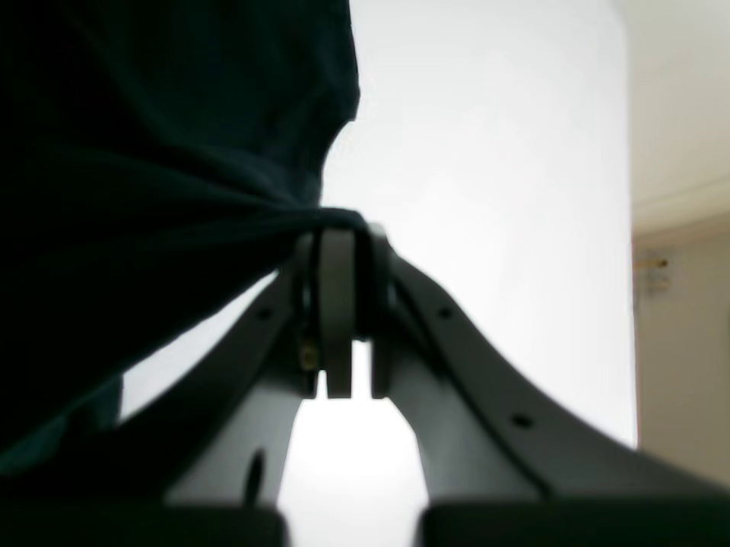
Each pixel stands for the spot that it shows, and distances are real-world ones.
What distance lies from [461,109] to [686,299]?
1689 mm

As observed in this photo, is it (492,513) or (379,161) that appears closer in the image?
(492,513)

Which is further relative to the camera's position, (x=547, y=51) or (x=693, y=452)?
(x=693, y=452)

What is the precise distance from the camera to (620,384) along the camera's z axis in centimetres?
41.3

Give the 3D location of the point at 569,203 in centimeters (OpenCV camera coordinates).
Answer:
(20.8, -7.2, 43.1)

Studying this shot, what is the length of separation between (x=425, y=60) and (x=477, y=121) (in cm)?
7.3

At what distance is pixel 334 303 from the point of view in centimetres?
9.8

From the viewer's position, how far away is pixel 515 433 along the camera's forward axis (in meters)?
0.06

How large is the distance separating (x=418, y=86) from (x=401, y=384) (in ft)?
1.09

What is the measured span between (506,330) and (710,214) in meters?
1.46

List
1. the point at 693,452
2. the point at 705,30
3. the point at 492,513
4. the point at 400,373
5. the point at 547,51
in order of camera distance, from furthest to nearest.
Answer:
the point at 693,452, the point at 705,30, the point at 547,51, the point at 400,373, the point at 492,513

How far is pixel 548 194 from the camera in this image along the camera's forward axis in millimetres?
418

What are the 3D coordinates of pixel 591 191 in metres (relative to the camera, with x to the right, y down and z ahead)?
(0.243, -0.088, 0.452)

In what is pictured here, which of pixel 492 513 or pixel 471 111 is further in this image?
pixel 471 111

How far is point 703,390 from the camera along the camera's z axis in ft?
5.13

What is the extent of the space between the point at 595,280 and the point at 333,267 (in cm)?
40.5

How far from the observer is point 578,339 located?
0.40 m

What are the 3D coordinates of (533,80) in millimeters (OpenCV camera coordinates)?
(178, -204, 445)

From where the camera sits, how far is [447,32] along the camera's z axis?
1.300ft

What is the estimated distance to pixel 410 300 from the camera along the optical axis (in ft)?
0.30

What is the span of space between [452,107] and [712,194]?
51.02 inches

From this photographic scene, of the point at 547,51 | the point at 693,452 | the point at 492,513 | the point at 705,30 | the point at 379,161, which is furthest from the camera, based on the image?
the point at 693,452

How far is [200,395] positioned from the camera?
63mm
